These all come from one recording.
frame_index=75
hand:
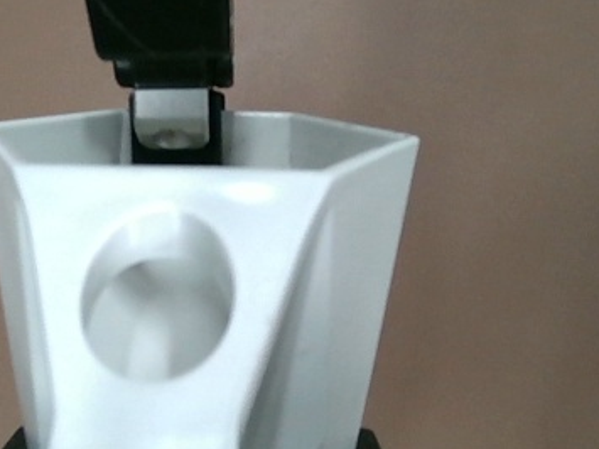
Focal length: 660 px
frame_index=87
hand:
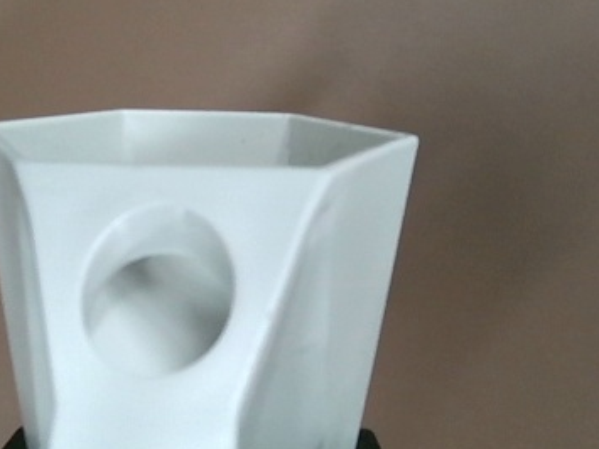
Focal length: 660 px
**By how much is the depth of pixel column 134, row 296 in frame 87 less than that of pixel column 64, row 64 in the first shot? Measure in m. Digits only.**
0.485

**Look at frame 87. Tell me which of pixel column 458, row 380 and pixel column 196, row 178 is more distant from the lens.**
pixel column 458, row 380

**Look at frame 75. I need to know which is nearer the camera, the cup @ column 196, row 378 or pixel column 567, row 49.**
cup @ column 196, row 378

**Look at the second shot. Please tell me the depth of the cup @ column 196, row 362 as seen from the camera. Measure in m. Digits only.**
0.098

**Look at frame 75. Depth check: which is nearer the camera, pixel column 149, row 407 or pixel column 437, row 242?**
pixel column 149, row 407

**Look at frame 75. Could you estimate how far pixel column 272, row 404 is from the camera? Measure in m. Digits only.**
0.106

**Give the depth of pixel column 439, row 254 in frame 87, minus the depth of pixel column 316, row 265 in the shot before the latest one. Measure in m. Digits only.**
0.489

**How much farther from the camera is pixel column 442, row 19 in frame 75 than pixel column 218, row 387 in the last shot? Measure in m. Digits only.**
0.530

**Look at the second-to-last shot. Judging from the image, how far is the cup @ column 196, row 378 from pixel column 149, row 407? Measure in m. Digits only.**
0.008

